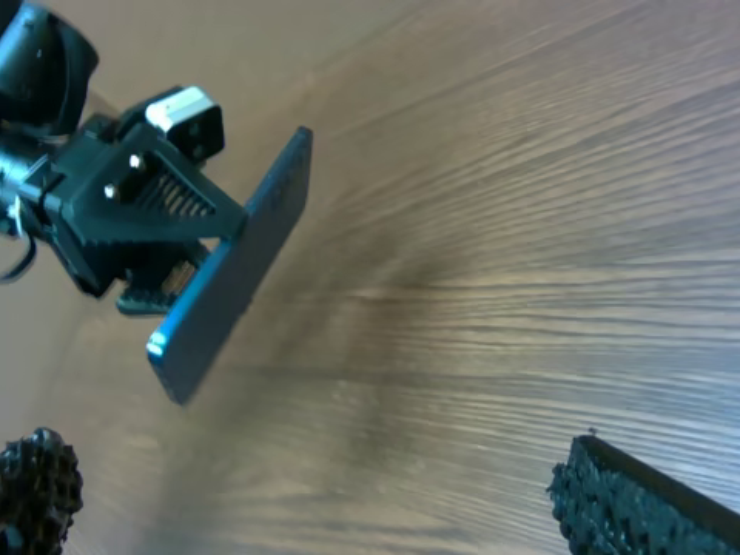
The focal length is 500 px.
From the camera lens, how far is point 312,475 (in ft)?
1.236

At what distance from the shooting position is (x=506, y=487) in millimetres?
288

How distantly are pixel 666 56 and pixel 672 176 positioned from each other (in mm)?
99

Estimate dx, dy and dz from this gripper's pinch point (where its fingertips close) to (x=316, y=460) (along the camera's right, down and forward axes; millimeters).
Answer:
(-33, 105, 286)

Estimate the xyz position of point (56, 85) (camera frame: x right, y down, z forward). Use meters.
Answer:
(-0.180, -0.110, 0.268)

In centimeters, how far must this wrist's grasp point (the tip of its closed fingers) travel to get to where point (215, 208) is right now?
17.1

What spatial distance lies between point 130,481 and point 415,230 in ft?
1.358

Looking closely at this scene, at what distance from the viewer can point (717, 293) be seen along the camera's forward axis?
0.269 metres

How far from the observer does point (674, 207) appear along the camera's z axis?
30.2 cm

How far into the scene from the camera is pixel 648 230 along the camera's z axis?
1.002ft

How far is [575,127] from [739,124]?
96 millimetres

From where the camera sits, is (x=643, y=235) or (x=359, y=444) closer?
(x=643, y=235)

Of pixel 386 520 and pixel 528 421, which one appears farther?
pixel 386 520

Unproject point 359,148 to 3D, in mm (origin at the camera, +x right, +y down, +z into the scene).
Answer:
(-12, -138, 537)

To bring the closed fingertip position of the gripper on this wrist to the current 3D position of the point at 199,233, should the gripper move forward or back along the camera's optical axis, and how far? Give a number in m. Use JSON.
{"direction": "forward", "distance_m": 0.137}

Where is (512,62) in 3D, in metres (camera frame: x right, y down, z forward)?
(0.123, -0.188, 0.446)

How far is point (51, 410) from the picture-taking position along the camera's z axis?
763 mm

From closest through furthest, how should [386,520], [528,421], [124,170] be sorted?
[124,170] → [528,421] → [386,520]

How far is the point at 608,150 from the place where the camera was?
34.7cm

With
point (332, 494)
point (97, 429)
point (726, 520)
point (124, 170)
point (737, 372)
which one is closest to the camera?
point (726, 520)

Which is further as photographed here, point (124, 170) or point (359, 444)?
point (359, 444)

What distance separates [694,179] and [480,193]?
141mm

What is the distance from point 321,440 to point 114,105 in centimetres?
83.1

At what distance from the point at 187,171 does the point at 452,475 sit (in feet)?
0.765

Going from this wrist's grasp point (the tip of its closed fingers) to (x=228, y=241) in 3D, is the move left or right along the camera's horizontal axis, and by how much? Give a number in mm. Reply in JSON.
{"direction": "left", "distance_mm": 60}

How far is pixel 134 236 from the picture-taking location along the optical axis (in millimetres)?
224

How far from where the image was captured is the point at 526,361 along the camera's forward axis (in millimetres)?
315
